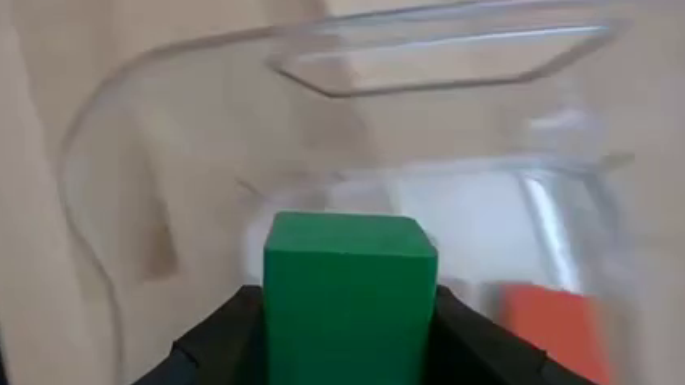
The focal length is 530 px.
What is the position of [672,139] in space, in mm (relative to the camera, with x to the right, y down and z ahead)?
(122, -19, 204)

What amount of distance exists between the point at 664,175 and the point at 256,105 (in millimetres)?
160

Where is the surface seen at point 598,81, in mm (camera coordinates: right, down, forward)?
(97, -42, 210)

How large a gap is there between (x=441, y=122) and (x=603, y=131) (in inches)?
2.36

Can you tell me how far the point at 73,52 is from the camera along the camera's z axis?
9.16 inches

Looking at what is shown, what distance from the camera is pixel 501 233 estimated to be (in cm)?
20.5

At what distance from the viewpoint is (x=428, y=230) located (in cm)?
20.8

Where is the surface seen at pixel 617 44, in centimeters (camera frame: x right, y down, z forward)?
(10.5, -5.6, 21.1)

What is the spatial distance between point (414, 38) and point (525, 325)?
0.391 ft

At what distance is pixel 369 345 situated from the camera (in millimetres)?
87

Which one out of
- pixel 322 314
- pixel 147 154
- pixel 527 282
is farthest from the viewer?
pixel 147 154

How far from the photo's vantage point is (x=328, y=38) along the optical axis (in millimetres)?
222

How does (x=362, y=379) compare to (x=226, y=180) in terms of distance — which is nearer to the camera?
(x=362, y=379)

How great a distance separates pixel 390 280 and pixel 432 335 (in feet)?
0.05

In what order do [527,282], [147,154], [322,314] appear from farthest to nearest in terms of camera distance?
[147,154], [527,282], [322,314]

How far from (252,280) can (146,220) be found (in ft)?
0.18

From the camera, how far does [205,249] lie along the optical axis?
0.21 meters

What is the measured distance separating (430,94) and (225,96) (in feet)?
0.28

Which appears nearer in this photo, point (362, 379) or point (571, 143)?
point (362, 379)

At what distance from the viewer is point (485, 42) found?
0.707 feet

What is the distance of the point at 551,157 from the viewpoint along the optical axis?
207mm

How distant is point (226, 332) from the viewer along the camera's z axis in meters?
0.08

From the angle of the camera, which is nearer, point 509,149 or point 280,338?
point 280,338
